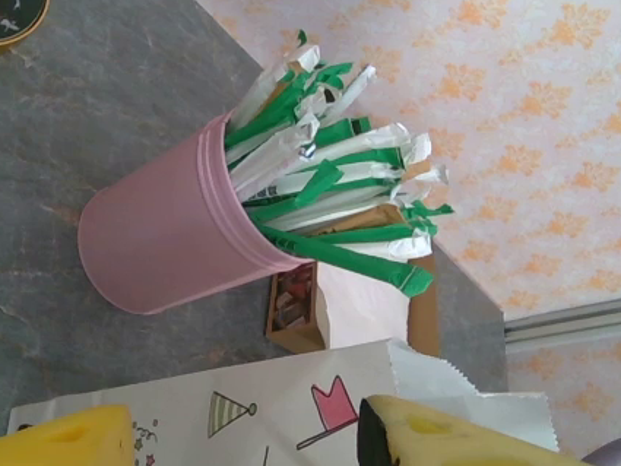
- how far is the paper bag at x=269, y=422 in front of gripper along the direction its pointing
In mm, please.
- 73 mm from the fingertips.
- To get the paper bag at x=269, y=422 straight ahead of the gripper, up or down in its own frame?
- Move down.
